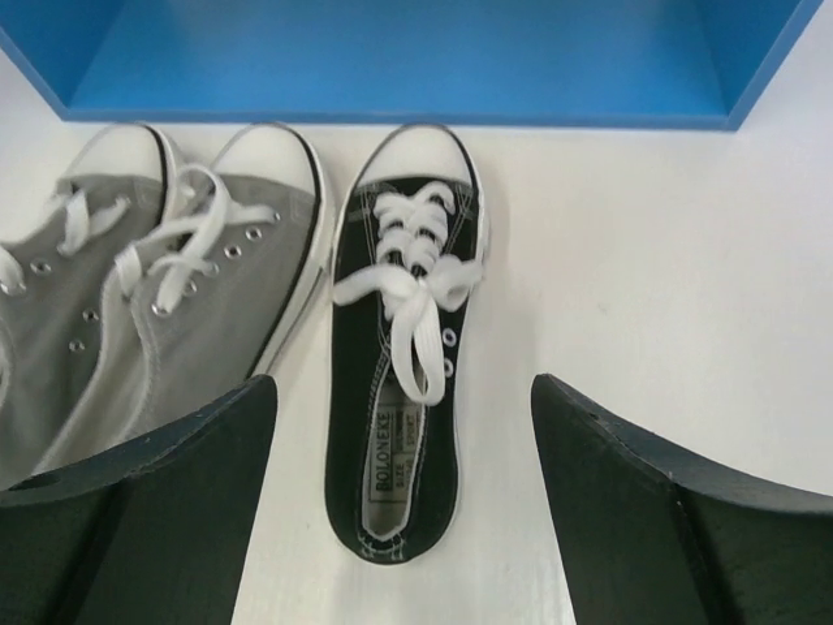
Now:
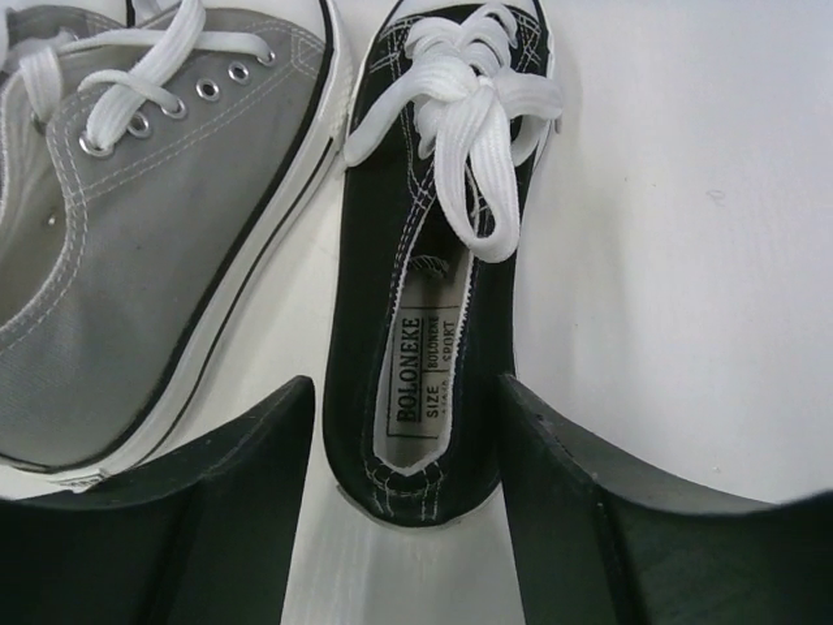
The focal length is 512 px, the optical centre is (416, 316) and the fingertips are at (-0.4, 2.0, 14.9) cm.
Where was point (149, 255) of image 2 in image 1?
[199, 381]
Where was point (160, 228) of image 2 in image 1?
[206, 360]
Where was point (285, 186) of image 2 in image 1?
[289, 312]
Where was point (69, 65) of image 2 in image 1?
[143, 251]
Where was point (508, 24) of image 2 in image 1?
[446, 200]
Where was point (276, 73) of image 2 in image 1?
[280, 228]
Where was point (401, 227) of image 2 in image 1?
[374, 365]
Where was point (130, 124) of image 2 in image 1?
[184, 289]
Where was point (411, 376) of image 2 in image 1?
[384, 457]
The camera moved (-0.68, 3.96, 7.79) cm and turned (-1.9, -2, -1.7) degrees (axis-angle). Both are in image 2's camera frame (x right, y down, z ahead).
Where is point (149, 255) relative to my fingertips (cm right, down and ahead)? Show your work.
Same point in image 1: (199, 381)
Lens distortion: small
With the camera's turn undone = (199, 381) rotated by (1.9, 2, 1.7) degrees = (219, 357)
Parallax in y = 357 - 255 = 102 px
Pixels from centre = 357 - 316 = 41 px
Depth = (focal length * move down - pixels from centre * move ahead) / parallax = (512 * 3.96 - 41 * 7.79) / 102 = (2027.52 - 319.39) / 102 = 1708.13 / 102 = 16.7 cm
Right of the camera = (x - centre x) * depth / focal length = (149 - 416) * 16.7 / 512 = -8.7 cm
Down from the camera = (y - centre y) * depth / focal length = (255 - 316) * 16.7 / 512 = -2.0 cm
From the fingertips = (right, down, depth) - fingertips = (-8.7, -2.0, 16.7) - (-0.4, 2.0, 14.9) = (-8.3, -4.0, 1.8) cm
Between the fingers? no
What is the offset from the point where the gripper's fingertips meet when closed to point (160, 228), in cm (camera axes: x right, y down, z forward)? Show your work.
Same point in image 1: (206, 360)
Lens distortion: small
With the camera's turn undone = (206, 360) rotated by (1.9, 2, 1.7) degrees = (226, 337)
Parallax in y = 337 - 228 = 109 px
Pixels from centre = 337 - 316 = 21 px
Depth = (focal length * move down - pixels from centre * move ahead) / parallax = (512 * 3.96 - 21 * 7.79) / 109 = (2027.52 - 163.59) / 109 = 1863.93 / 109 = 17.1 cm
Right of the camera = (x - centre x) * depth / focal length = (160 - 416) * 17.1 / 512 = -8.6 cm
Down from the camera = (y - centre y) * depth / focal length = (228 - 316) * 17.1 / 512 = -2.9 cm
From the fingertips = (right, down, depth) - fingertips = (-8.6, -2.9, 17.1) - (-0.4, 2.0, 14.9) = (-8.2, -4.9, 2.2) cm
Between the fingers? no
